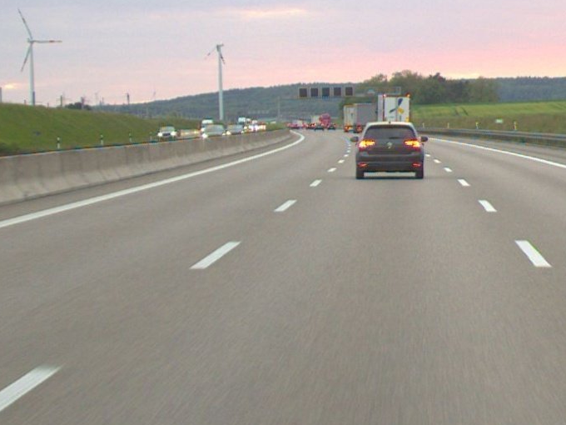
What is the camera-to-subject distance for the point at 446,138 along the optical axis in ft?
228

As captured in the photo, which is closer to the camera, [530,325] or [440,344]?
[440,344]

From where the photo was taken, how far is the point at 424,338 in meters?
18.7

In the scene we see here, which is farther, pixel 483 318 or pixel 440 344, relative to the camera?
pixel 483 318

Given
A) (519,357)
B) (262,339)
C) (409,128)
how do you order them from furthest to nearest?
(409,128), (262,339), (519,357)

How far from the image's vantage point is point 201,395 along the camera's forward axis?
49.8 ft

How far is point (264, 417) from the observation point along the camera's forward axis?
14039mm

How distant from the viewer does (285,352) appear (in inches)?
703

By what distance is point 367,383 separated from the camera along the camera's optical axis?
1577 centimetres

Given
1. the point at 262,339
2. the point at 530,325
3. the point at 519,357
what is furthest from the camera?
the point at 530,325

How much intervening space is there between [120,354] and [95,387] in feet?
6.95

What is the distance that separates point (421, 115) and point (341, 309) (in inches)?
1904

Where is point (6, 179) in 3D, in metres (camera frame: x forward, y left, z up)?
(47.16, 4.53, 0.54)

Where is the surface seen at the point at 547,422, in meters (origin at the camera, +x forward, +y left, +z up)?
(13.80, -1.28, -1.01)

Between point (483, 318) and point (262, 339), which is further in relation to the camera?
point (483, 318)

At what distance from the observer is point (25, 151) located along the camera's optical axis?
49.7 metres

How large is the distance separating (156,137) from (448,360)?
57151mm

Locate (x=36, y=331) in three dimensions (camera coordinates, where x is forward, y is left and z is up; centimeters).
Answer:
(1941, 166, -79)

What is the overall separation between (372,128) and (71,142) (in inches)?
595

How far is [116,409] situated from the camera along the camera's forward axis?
14506mm

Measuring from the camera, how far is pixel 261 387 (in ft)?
51.3

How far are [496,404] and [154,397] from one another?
189 centimetres

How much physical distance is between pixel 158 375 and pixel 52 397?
1.39 metres
